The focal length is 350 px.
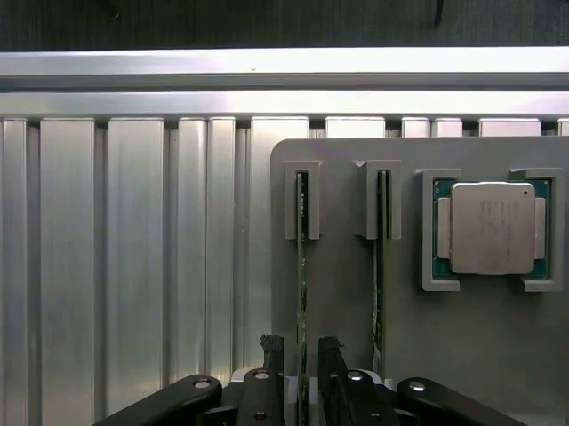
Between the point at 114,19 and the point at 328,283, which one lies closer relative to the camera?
the point at 328,283

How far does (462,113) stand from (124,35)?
44.76 inches

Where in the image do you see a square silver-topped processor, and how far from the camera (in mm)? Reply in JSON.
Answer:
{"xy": [493, 229], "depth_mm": 161}

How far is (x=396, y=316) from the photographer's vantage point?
0.18m

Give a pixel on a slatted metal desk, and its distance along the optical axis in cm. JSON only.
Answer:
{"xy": [133, 266], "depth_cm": 19.2}

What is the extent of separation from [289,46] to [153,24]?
41.1 cm

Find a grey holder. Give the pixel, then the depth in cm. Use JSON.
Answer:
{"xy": [346, 306], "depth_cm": 17.8}

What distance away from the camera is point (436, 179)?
166mm

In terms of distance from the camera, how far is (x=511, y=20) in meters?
1.00

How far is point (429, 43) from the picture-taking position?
39.45 inches

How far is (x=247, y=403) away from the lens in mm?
90

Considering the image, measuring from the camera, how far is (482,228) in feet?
0.53

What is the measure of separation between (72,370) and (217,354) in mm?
83

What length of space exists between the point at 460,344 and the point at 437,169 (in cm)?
9.0

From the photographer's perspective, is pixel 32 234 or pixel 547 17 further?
pixel 547 17

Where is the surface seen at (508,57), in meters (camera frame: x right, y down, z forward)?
(0.117, -0.084, 0.181)

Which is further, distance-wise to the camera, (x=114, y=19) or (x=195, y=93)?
(x=114, y=19)

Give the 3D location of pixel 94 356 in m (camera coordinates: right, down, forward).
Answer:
(-0.106, 0.078, 0.193)

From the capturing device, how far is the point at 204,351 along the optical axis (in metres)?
0.19

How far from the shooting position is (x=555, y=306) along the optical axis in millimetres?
173

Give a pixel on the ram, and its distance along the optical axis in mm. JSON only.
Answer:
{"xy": [301, 266], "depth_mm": 162}
